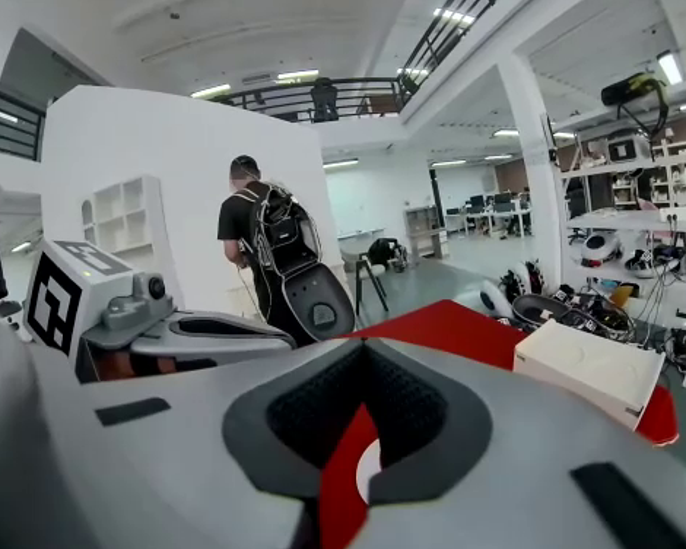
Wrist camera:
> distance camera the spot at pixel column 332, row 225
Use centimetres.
219.7
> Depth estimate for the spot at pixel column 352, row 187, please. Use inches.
182.1
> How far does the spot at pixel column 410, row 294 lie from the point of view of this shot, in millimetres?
2873
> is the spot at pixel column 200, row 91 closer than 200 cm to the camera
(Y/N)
N
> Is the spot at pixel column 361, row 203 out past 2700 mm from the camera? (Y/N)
Y
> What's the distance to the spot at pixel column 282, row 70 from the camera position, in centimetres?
498.4
